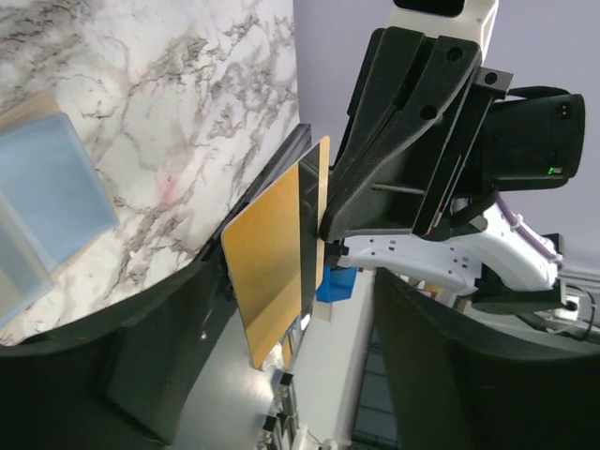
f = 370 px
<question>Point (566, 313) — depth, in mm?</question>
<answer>550 mm</answer>
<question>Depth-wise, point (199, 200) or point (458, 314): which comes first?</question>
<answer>point (458, 314)</answer>
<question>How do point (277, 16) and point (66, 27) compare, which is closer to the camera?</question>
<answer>point (66, 27)</answer>
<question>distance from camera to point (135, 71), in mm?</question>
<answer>298 mm</answer>
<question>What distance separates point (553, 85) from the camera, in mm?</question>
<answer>578 mm</answer>
